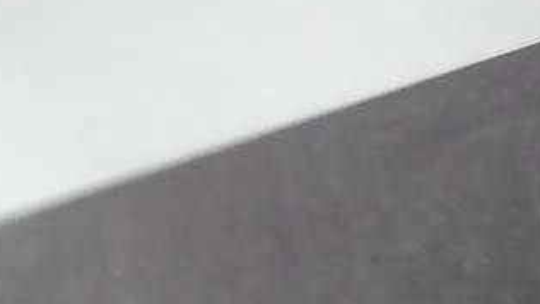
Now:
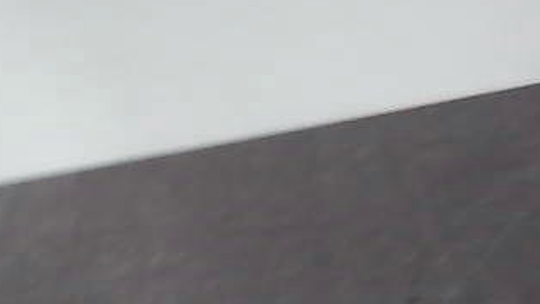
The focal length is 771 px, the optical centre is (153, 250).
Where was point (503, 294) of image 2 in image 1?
[466, 239]
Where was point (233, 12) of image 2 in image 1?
[171, 30]
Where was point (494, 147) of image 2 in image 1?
[446, 118]
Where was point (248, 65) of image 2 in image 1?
[195, 81]
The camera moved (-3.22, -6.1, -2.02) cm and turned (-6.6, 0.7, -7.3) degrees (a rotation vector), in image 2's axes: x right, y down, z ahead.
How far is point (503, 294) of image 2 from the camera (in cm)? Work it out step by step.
In image 1: (466, 239)
Lens distortion: small
Corrected for the turn = (466, 239) rotated by (6.6, -0.7, 7.3) degrees = (461, 190)
Parallax in y = 190 - 294 = -104 px
Pixels from centre = 190 - 250 = -60 px
Depth = (focal length * move down - pixels from centre * move ahead) / parallax = (771 * (-6.1) - (-60) * (-2.02)) / (-104) = (-4703.1 - 121.2) / (-104) = -4824.3 / (-104) = 46.4 cm
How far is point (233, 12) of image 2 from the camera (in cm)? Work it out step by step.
In image 1: (171, 30)
Lens distortion: small
Corrected for the turn = (171, 30) rotated by (6.6, -0.7, 7.3) degrees = (197, -66)
Parallax in y = -66 - 12 = -78 px
Pixels from centre = -66 - 250 = -316 px
Depth = (focal length * move down - pixels from centre * move ahead) / parallax = (771 * (-6.1) - (-316) * (-2.02)) / (-78) = (-4703.1 - 638.32) / (-78) = -5341.42 / (-78) = 68.5 cm
